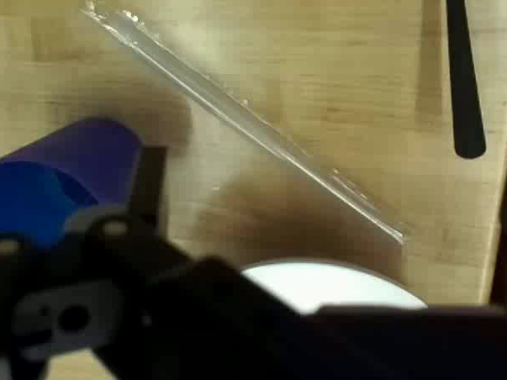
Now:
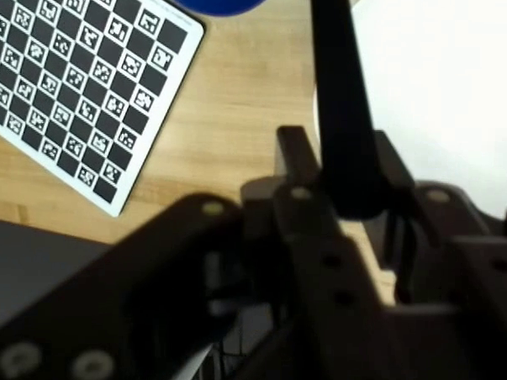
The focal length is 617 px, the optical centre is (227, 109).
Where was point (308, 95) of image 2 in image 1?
hidden
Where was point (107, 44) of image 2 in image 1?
out of view
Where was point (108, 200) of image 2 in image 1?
out of view
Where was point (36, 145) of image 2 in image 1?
out of view
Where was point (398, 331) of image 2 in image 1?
on the gripper
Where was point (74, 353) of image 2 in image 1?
on the gripper
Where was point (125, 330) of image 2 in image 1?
on the gripper
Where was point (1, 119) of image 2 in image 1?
out of view
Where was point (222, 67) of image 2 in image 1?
hidden
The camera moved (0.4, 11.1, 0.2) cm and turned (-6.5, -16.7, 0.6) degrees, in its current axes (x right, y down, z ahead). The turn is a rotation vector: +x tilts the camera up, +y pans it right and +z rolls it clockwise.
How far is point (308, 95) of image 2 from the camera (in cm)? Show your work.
Same point in image 1: hidden, so can't triangulate
Depth ≈ 41.4 cm
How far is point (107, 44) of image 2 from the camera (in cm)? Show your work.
Same point in image 1: out of view, so can't triangulate
Depth ≈ 46.4 cm
